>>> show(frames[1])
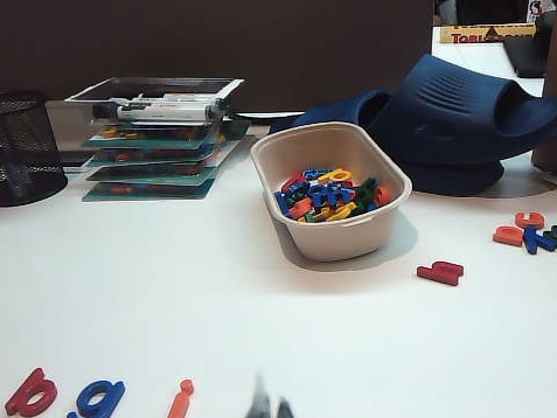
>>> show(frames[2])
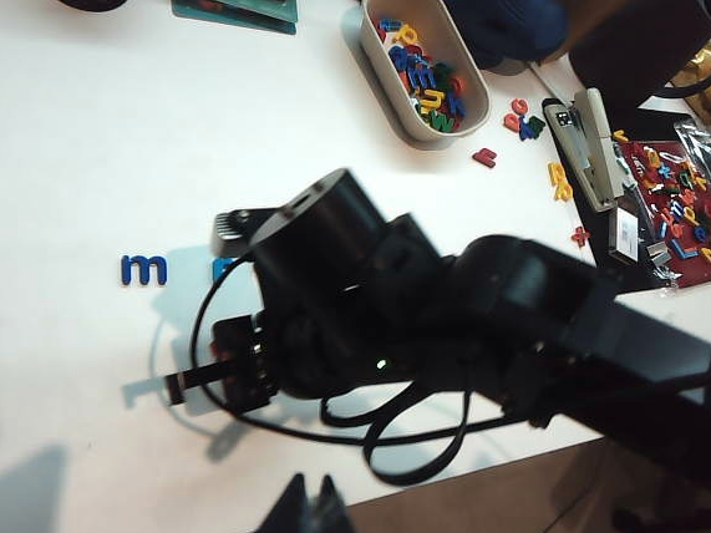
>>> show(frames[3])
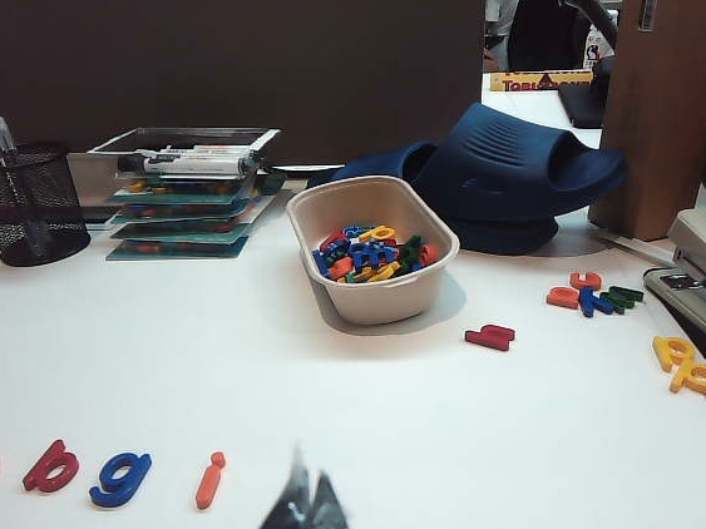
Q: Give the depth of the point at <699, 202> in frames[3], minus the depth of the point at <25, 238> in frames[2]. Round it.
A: 14 centimetres
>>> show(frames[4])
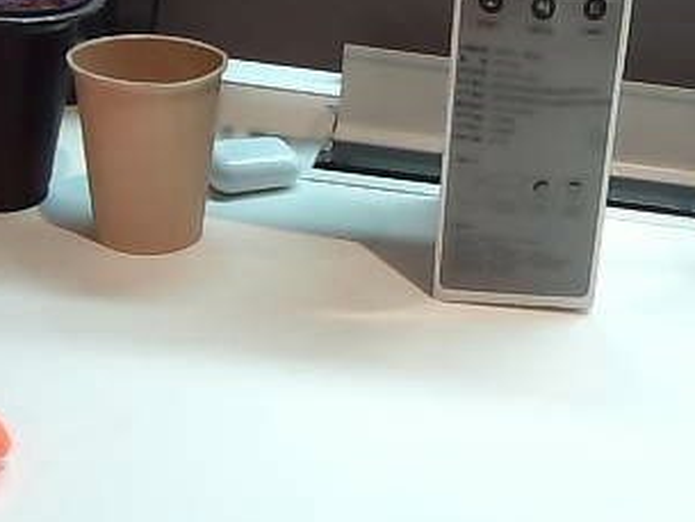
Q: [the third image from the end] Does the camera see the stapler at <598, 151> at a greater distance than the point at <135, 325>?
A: Yes
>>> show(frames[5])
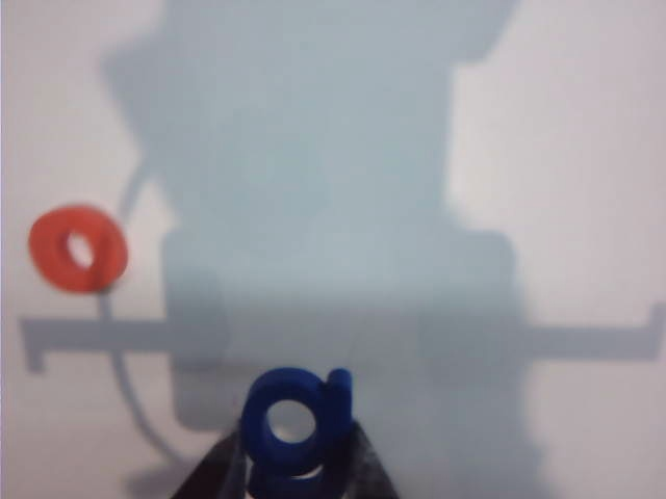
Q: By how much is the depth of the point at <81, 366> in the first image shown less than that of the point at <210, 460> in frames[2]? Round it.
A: 9 centimetres
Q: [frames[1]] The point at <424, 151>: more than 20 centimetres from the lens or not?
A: Yes
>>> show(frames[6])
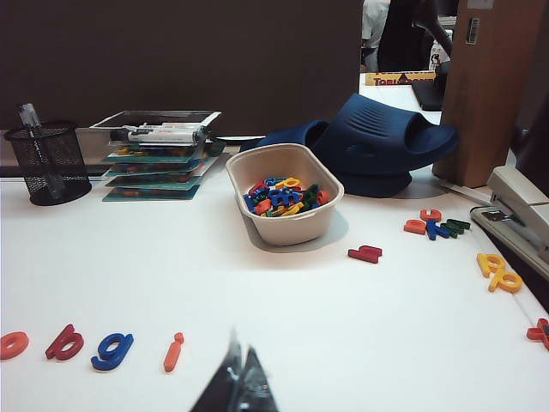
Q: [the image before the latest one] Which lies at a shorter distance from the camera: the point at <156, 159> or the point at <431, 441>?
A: The point at <156, 159>
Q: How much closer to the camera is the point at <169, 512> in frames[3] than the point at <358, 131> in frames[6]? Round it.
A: 21 centimetres
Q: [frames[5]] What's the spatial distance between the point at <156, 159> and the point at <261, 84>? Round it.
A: Approximately 3 centimetres
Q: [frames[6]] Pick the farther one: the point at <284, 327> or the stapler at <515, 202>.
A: The stapler at <515, 202>
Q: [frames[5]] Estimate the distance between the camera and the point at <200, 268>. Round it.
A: Approximately 13 centimetres
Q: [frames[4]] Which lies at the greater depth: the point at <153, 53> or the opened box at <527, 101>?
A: The point at <153, 53>
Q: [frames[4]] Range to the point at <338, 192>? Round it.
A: Approximately 62 centimetres
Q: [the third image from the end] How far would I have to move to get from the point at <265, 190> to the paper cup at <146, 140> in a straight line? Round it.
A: Approximately 12 centimetres
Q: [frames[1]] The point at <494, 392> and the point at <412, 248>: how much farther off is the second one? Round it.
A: Approximately 14 centimetres
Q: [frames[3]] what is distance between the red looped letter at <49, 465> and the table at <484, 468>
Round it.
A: Approximately 24 centimetres
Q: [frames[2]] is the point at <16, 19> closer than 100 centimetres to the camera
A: Yes
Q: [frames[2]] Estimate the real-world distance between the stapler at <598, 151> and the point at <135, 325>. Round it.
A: Approximately 59 centimetres
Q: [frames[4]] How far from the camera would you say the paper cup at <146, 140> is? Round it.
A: Approximately 50 centimetres
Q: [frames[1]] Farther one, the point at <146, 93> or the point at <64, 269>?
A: The point at <146, 93>
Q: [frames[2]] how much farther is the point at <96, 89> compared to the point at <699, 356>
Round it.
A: Approximately 28 centimetres
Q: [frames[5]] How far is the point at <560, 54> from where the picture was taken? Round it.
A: Approximately 12 centimetres
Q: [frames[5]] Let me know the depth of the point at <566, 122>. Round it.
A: Approximately 12 centimetres
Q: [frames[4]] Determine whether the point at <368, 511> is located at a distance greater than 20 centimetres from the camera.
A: Yes
